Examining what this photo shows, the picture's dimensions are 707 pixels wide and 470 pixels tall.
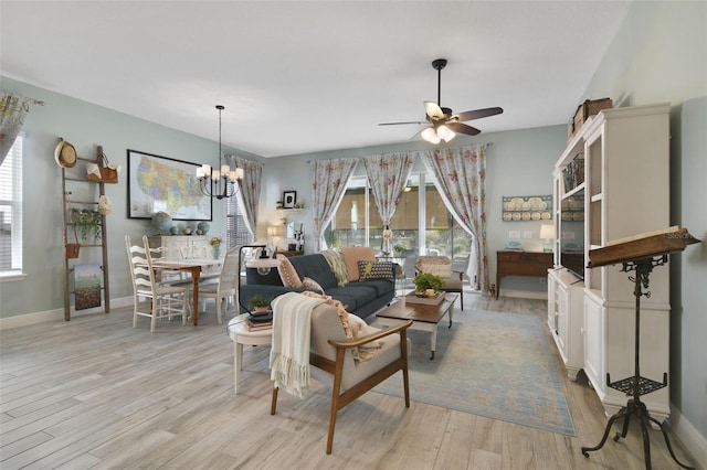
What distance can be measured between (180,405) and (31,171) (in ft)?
13.3

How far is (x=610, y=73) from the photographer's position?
3219mm

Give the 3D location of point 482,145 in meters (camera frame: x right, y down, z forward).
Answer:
(2.36, -1.65, 6.16)

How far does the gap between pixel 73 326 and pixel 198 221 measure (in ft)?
8.80

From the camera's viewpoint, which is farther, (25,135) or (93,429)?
(25,135)

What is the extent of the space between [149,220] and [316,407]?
479 centimetres

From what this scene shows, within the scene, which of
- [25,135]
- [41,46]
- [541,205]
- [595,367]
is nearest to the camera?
[595,367]

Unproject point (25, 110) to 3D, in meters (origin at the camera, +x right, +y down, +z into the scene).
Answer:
(-3.98, -1.51, 4.09)

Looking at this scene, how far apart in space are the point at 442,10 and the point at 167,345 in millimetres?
4125

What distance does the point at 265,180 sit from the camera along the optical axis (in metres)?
8.33

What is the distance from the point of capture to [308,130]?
607 centimetres

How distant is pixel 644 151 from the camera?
6.68 feet

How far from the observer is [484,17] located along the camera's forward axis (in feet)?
9.40

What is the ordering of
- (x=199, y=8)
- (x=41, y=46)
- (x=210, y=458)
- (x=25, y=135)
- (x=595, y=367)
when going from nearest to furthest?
(x=210, y=458), (x=595, y=367), (x=199, y=8), (x=41, y=46), (x=25, y=135)

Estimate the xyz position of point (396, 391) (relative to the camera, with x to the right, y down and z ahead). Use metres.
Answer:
(0.32, 1.18, 2.55)

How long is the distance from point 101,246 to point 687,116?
637cm

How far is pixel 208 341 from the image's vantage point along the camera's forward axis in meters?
3.70

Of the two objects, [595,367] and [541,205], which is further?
[541,205]

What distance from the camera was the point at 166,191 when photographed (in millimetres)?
5859

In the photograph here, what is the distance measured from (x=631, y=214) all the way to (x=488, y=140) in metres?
4.53

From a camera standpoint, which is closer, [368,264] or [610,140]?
[610,140]

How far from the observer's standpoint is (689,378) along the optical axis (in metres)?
1.87

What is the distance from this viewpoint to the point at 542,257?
552cm
